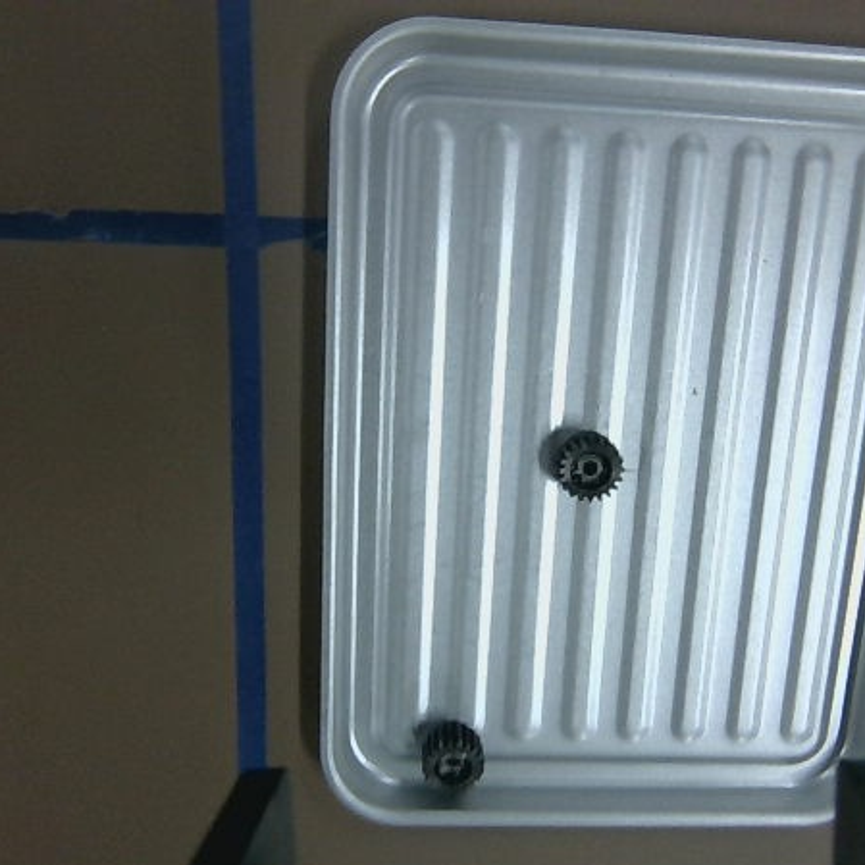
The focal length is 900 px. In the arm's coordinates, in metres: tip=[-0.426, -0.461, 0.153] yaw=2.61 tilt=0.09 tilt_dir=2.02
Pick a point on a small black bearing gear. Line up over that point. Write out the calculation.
Small black bearing gear: at (588, 461)
Going straight down, the gripper lands at: (496, 564)
Offset right in the image ≈ 0.031 m
Offset up in the image ≈ 0.037 m
Image right, in the arm's axes = (cos(yaw), sin(yaw)) = (cos(2.61), sin(2.61)) = (-0.862, 0.507)
Image up, in the arm's axes = (-sin(yaw), cos(yaw)) = (-0.507, -0.862)
Move = offset right × image right + offset up × image up = 0.031 × (-0.862, 0.507) + 0.037 × (-0.507, -0.862) = (-0.045, -0.016) m
Target = tip + move = (-0.426, -0.461) + (-0.045, -0.016) = (-0.471, -0.477) m
Length of the move = √((-0.045)² + (-0.016)²) = 0.048 m
Already lined up (within 0.02 m)? 0.048 ≥ 0.02, so no
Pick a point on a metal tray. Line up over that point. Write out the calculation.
Metal tray: at (677, 245)
Going straight down, the gripper lands at: (496, 564)
Offset right in the image ≈ 0.060 m
Offset up in the image ≈ 0.105 m
Image right, in the arm's axes = (cos(yaw), sin(yaw)) = (cos(2.61), sin(2.61)) = (-0.862, 0.507)
Image up, in the arm's axes = (-sin(yaw), cos(yaw)) = (-0.507, -0.862)
Move = offset right × image right + offset up × image up = 0.060 × (-0.862, 0.507) + 0.105 × (-0.507, -0.862) = (-0.105, -0.060) m
Target = tip + move = (-0.426, -0.461) + (-0.105, -0.060) = (-0.531, -0.521) m
Length of the move = √((-0.105)² + (-0.060)²) = 0.121 m
Already lined up (within 0.02 m)? 0.121 ≥ 0.02, so no
